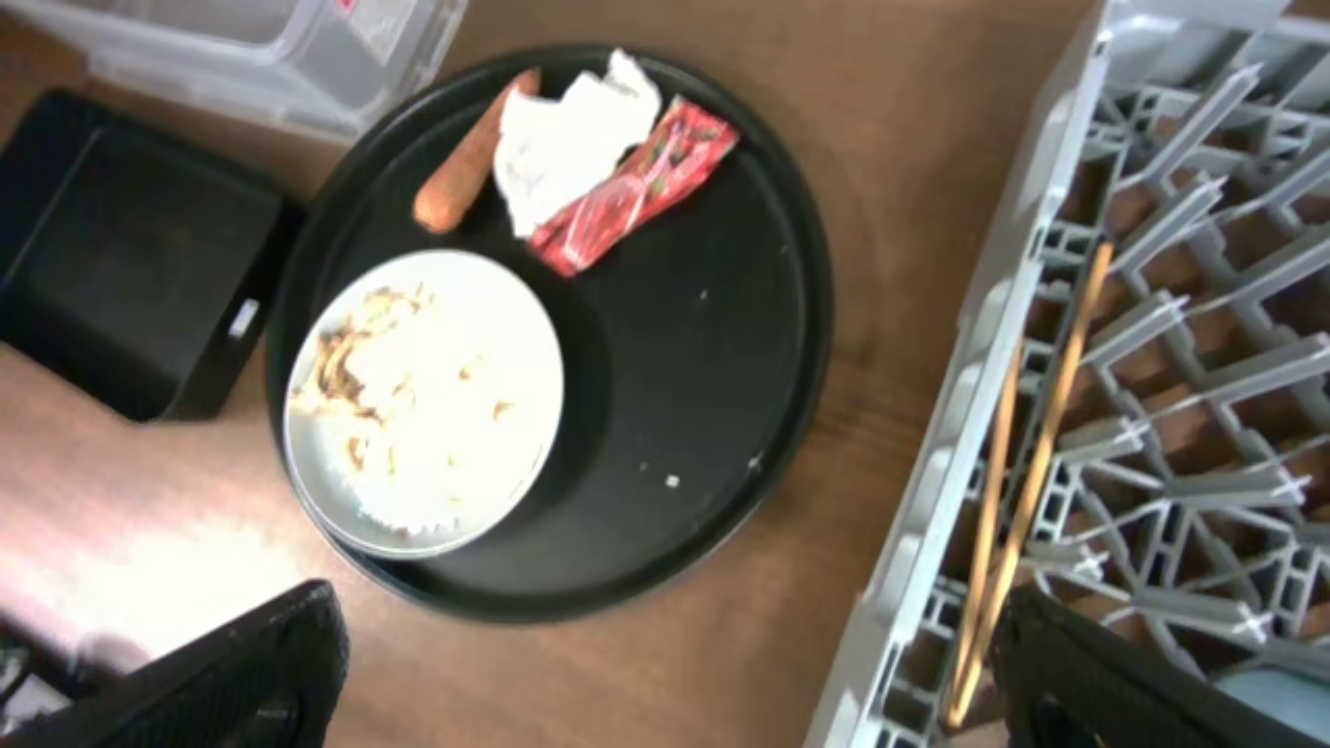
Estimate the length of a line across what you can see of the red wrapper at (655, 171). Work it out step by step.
Real size ≈ 13.9 cm
Edges: (554, 267), (715, 116)
Apparent size = √((715 − 554)² + (267 − 116)²) = 221 px
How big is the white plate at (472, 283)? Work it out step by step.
Real size ≈ 19.0 cm
Edges: (347, 540), (500, 264)
Apparent size = √((500 − 347)² + (540 − 264)²) = 316 px
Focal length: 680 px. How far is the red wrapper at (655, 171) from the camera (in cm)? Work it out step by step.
Distance from the camera = focal length × real size ÷ apparent size = 680 × 13.9 ÷ 221 = 42.8 cm
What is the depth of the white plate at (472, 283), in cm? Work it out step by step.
Distance from the camera = focal length × real size ÷ apparent size = 680 × 19.0 ÷ 316 = 40.9 cm
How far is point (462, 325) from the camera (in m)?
0.428
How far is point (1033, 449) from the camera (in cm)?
32.9
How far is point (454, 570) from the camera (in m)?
0.403
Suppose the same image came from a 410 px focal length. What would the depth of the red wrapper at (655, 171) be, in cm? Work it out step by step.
Distance from the camera = focal length × real size ÷ apparent size = 410 × 13.9 ÷ 221 = 25.8 cm
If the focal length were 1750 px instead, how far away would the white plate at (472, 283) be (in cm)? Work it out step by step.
Distance from the camera = focal length × real size ÷ apparent size = 1750 × 19.0 ÷ 316 = 105.2 cm
